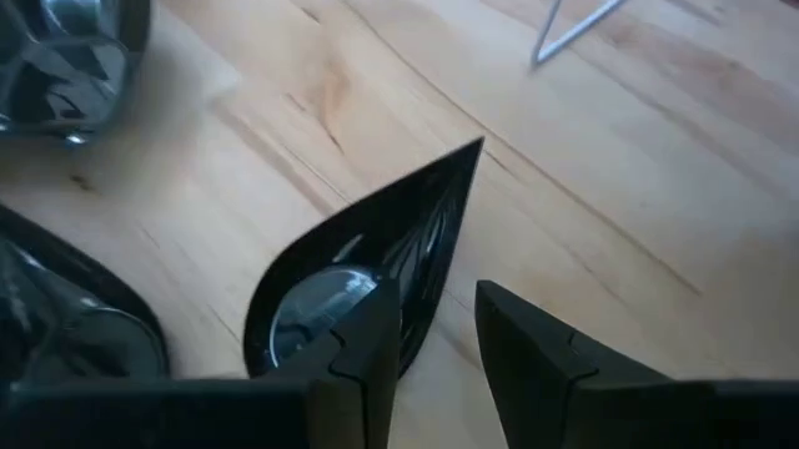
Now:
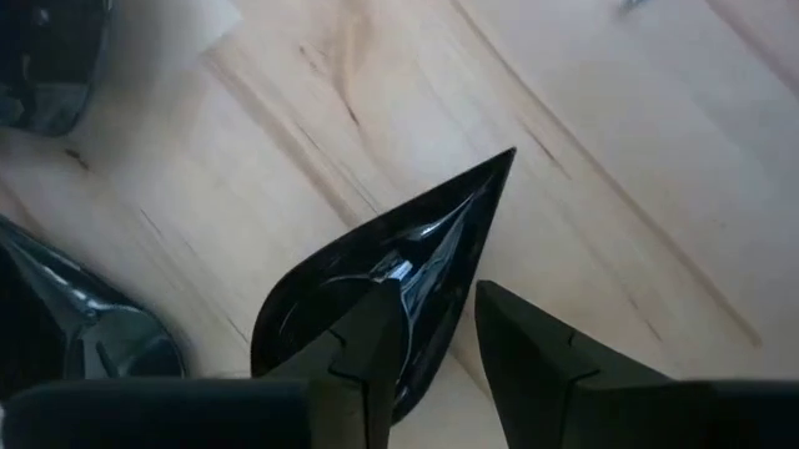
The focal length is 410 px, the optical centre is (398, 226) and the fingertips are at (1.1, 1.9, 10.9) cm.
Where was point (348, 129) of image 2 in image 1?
[330, 149]
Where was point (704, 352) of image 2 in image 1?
[658, 305]
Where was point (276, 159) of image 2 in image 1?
[267, 173]
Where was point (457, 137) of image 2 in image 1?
[421, 153]
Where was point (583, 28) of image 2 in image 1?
[509, 82]
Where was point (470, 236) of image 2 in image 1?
[447, 221]
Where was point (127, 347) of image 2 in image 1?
[107, 346]
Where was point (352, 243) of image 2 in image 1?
[336, 232]
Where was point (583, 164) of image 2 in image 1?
[529, 169]
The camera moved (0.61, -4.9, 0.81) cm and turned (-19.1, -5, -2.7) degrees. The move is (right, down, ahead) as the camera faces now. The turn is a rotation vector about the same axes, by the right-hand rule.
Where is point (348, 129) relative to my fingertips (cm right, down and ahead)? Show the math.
In image 1: (330, 149)
Lens distortion: small
With the camera's turn undone = (330, 149) rotated by (19.1, 5, 2.7) degrees = (368, -9)
Disparity in y = -9 - 129 = -138 px
Pixels from centre = -9 - 226 = -235 px
Depth = (focal length * move down - pixels from centre * move ahead) / disparity = (410 * (-4.9) - (-235) * 0.81) / (-138) = (-2009 - (-190.35)) / (-138) = -1818.65 / (-138) = 13.2 cm
Right of the camera = (x - centre x) * depth / focal length = (348 - 398) * 13.2 / 410 = -1.6 cm
Down from the camera = (y - centre y) * depth / focal length = (129 - 226) * 13.2 / 410 = -3.1 cm
Offset = (right, down, depth) - fingertips = (-1.6, -3.1, 13.2) - (1.1, 1.9, 10.9) = (-2.7, -5.0, 2.3) cm
Between the fingers? no
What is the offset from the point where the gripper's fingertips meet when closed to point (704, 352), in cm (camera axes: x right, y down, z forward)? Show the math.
In image 1: (658, 305)
Lens distortion: small
With the camera's turn undone = (658, 305) rotated by (19.1, 5, 2.7) degrees = (706, 181)
Disparity in y = 181 - 352 = -171 px
Pixels from centre = 181 - 226 = -45 px
Depth = (focal length * move down - pixels from centre * move ahead) / disparity = (410 * (-4.9) - (-45) * 0.81) / (-171) = (-2009 - (-36.45)) / (-171) = -1972.55 / (-171) = 11.5 cm
Right of the camera = (x - centre x) * depth / focal length = (704 - 398) * 11.5 / 410 = 8.6 cm
Down from the camera = (y - centre y) * depth / focal length = (352 - 226) * 11.5 / 410 = 3.5 cm
Offset = (right, down, depth) - fingertips = (8.6, 3.5, 11.5) - (1.1, 1.9, 10.9) = (7.5, 1.6, 0.6) cm
Between the fingers? no
